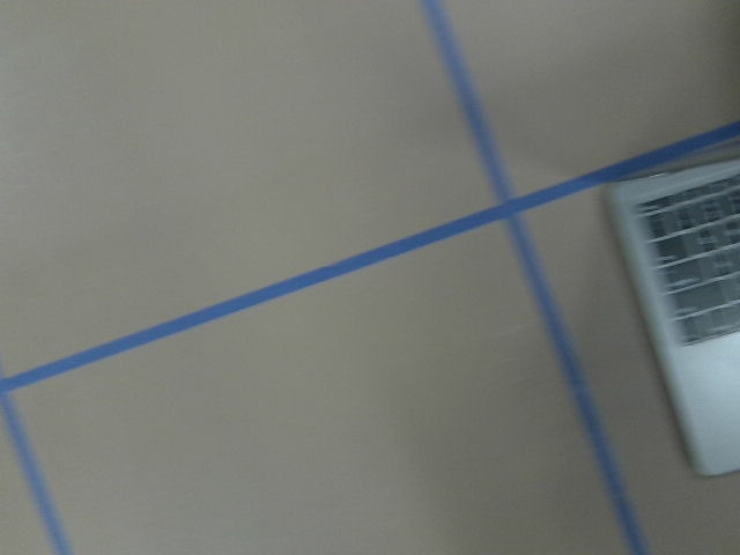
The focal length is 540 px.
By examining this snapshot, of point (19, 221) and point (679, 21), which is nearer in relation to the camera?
point (679, 21)

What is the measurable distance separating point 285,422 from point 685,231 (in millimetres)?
317

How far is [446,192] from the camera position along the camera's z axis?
385mm

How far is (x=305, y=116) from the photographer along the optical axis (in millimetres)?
389

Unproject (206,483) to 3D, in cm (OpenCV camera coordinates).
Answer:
(-12.3, 15.4, 40.4)

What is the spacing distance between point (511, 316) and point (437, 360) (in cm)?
6.2

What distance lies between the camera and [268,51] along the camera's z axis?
388mm

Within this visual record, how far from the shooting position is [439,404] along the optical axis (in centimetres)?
39.2

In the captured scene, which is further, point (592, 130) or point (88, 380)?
point (88, 380)

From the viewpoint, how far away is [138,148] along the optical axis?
15.46 inches

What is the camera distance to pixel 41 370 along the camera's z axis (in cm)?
40.6

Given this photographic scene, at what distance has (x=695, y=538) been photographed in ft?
1.247

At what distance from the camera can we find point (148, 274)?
0.399 metres

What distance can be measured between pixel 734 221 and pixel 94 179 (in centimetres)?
45.5

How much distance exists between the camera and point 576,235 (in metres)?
0.381

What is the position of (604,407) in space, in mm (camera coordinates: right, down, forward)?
(168, 92, 384)

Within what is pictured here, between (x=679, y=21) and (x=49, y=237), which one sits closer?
(x=679, y=21)

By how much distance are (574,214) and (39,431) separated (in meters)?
0.431

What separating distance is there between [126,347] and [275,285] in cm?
12.3

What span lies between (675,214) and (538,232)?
0.095 metres

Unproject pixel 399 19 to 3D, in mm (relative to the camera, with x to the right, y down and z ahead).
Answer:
(21, -185, 380)
